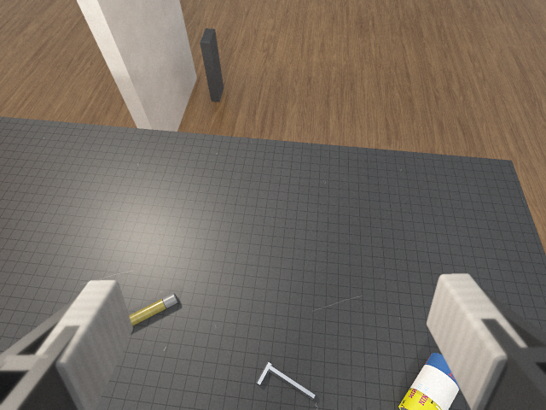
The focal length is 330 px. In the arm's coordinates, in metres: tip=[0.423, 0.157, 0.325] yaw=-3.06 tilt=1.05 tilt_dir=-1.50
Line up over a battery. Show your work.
Battery: pixel (432, 387)
Spot straight below the gripper: (273, 381)
Offset right in the image ≈ 0.143 m
Offset up in the image ≈ -0.008 m
Image right, in the arm's axes = (cos(yaw), sin(yaw)) = (cos(-3.06), sin(-3.06)) = (-0.997, -0.082)
Image up, in the arm's axes = (-sin(yaw), cos(yaw)) = (0.082, -0.997)
Move = offset right × image right + offset up × image up = 0.143 × (-0.997, -0.082) + (-0.008) × (0.082, -0.997) = (-0.143, -0.004) m
Target = tip + move = (0.423, 0.157) + (-0.143, -0.004) = (0.280, 0.153) m
Length of the move = √((-0.143)² + (-0.004)²) = 0.143 m
Already lined up (within 0.02 m)? 0.143 ≥ 0.02, so no
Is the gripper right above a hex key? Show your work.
Hex key: pixel (285, 378)
Spot straight below the gripper: (273, 381)
Offset right in the image ≈ 0.012 m
Offset up in the image ≈ 0.002 m
Image right, in the arm's axes = (cos(yaw), sin(yaw)) = (cos(-3.06), sin(-3.06)) = (-0.997, -0.082)
Image up, in the arm's axes = (-sin(yaw), cos(yaw)) = (0.082, -0.997)
Move = offset right × image right + offset up × image up = 0.012 × (-0.997, -0.082) + 0.002 × (0.082, -0.997) = (-0.012, -0.003) m
Target = tip + move = (0.423, 0.157) + (-0.012, -0.003) = (0.411, 0.154) m
Length of the move = √((-0.012)² + (-0.003)²) = 0.012 m
Lined up (within 0.02 m)? 0.012 < 0.02, so yes
